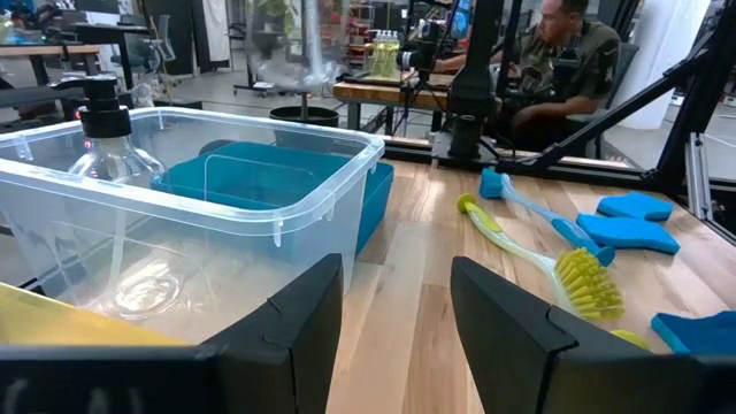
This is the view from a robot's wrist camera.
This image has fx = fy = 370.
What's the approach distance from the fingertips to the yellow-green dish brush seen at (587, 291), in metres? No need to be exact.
Approx. 0.20 m.
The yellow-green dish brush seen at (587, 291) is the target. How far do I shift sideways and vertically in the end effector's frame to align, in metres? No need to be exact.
0.19 m to the right / 0.13 m down.
